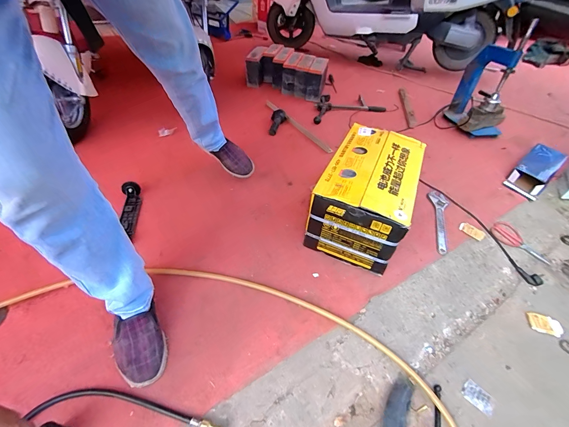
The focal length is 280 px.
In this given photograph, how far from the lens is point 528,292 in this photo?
2.664ft

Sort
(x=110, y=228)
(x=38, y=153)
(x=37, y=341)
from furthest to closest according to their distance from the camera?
(x=37, y=341)
(x=110, y=228)
(x=38, y=153)

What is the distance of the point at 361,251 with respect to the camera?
2.475ft

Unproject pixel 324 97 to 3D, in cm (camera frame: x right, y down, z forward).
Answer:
(24.4, -69.6, 169.9)

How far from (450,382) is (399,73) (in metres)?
2.38

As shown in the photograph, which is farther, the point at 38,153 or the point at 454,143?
the point at 454,143

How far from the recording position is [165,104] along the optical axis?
1327 mm

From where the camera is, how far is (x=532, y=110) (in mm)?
1869

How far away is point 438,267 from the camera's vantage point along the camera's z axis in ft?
2.81

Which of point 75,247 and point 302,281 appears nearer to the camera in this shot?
point 75,247

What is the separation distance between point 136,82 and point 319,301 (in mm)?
1267

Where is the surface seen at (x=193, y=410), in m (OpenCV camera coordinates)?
(-0.176, 0.380, 0.546)

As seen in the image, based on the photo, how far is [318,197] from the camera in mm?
712

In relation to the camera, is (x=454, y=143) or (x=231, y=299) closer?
(x=231, y=299)

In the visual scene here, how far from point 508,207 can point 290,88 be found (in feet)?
4.23

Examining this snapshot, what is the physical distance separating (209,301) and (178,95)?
0.51 meters

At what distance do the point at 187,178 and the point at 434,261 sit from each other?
3.037 feet

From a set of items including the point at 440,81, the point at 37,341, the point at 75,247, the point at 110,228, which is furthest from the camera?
the point at 440,81

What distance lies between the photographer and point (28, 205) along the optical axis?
1.111ft

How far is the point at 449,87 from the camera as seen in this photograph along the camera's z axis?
2065 mm

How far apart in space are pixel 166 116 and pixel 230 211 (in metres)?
0.68

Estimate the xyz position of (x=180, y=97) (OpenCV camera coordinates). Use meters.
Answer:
(-0.257, -0.286, 0.697)

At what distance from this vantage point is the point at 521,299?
79.8 cm
